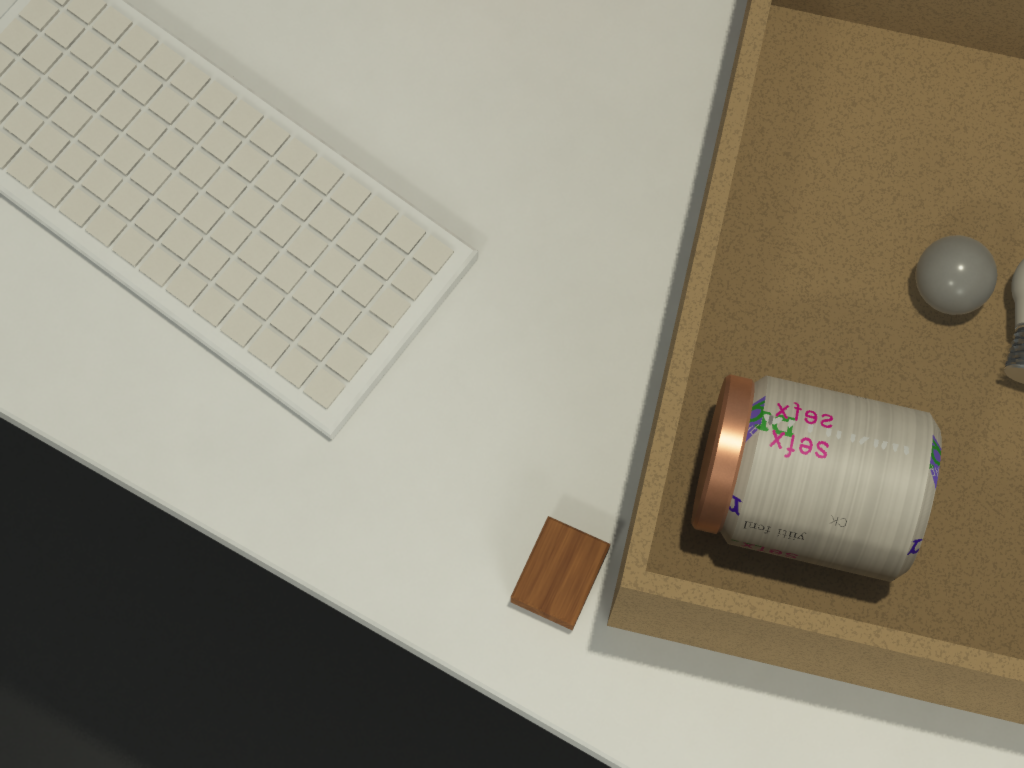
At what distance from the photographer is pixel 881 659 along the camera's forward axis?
2.914 ft

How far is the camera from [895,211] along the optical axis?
1.044 m

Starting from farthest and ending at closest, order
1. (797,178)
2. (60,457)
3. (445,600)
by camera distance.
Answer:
(60,457), (797,178), (445,600)

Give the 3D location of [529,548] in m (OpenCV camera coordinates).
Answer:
(0.009, 0.087, 0.994)

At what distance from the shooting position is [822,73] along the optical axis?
106.7 centimetres

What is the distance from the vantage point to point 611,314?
1.030 metres

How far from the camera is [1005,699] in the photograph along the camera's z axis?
0.912 meters

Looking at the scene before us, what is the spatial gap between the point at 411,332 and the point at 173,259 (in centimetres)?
13.6

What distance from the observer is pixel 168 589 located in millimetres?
1923

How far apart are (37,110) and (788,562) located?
1.577 feet

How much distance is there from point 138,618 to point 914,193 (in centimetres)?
111.2

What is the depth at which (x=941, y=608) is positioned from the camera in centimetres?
98.3

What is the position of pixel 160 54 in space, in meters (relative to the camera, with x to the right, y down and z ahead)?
(-0.197, -0.185, 1.053)

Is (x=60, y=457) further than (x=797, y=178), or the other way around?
(x=60, y=457)

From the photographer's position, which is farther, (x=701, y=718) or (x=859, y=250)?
(x=859, y=250)

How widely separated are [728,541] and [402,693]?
0.998m

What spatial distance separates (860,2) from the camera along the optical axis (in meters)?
1.053
